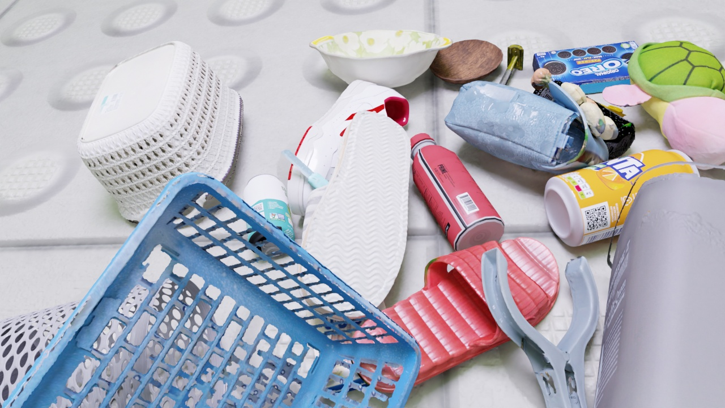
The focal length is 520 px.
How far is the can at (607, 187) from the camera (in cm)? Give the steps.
Opposite edges: (547, 216), (699, 172)
Physical span across the line of sight ≈ 17.2 cm
Apparent span = √((699 − 547)² + (216 − 172)²) = 158 px
Depth = focal length × physical span / apparent span = 520 × 17.2 / 158 = 56.6 cm
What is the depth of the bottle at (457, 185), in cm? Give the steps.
Opposite edges: (413, 136), (484, 243)
Physical span across the line of sight ≈ 15.3 cm
Apparent span = √((484 − 413)² + (243 − 136)²) = 128 px
Depth = focal length × physical span / apparent span = 520 × 15.3 / 128 = 62.2 cm
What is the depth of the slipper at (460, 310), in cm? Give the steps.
Opposite edges: (404, 330), (555, 257)
Physical span across the line of sight ≈ 16.3 cm
Apparent span = √((555 − 404)² + (330 − 257)²) = 168 px
Depth = focal length × physical span / apparent span = 520 × 16.3 / 168 = 50.5 cm
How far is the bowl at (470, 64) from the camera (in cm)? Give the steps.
Opposite edges: (431, 71), (501, 51)
Physical span across the line of sight ≈ 11.3 cm
Apparent span = √((501 − 431)² + (71 − 51)²) = 73 px
Depth = focal length × physical span / apparent span = 520 × 11.3 / 73 = 80.5 cm
